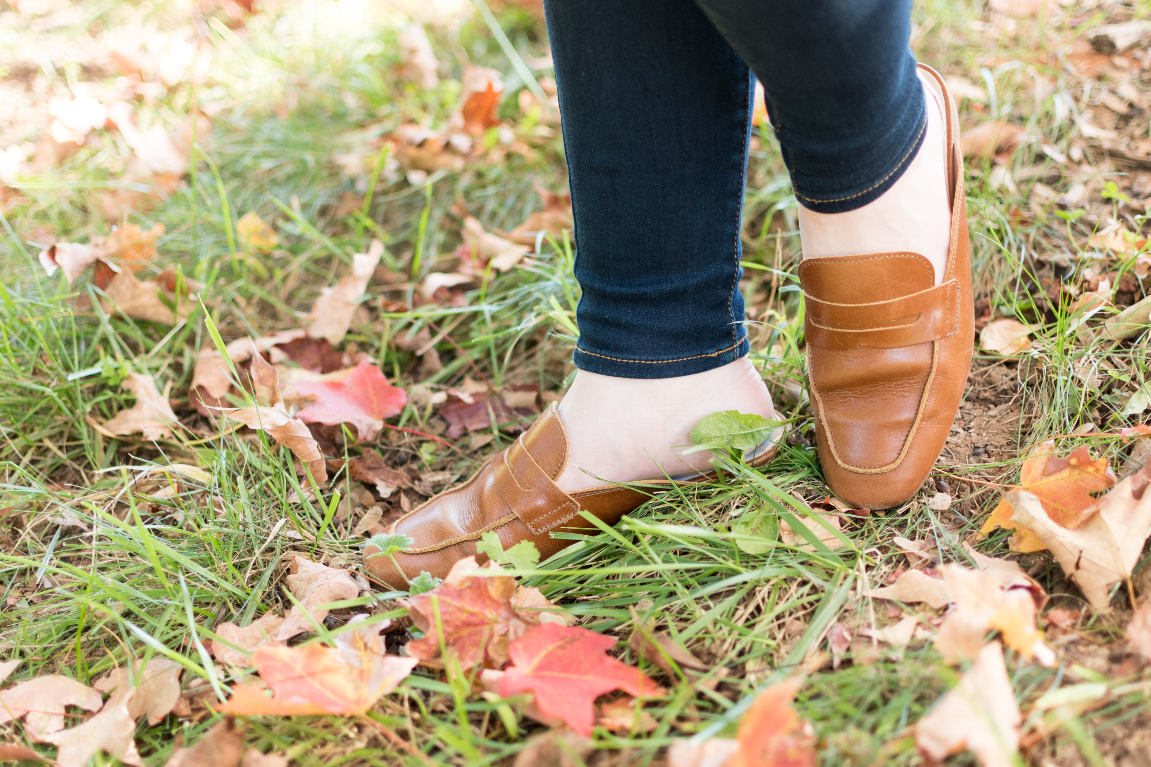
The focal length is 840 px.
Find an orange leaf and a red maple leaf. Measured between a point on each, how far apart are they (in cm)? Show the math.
Orange leaf: pixel (321, 676), depth ≈ 40.6 cm
Red maple leaf: pixel (570, 673), depth ≈ 40.3 cm
Gap across the image ≈ 12.0 cm
Depth gap = 40.6 − 40.3 = 0.3 cm
Total distance = √(gap across the image² + depth gap²) = √(12.0² + 0.3²) = 12.0 cm
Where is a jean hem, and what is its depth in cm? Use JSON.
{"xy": [660, 366], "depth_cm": 51.3}
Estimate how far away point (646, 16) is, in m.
0.426
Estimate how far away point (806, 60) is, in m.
0.380
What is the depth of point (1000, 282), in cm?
63.2
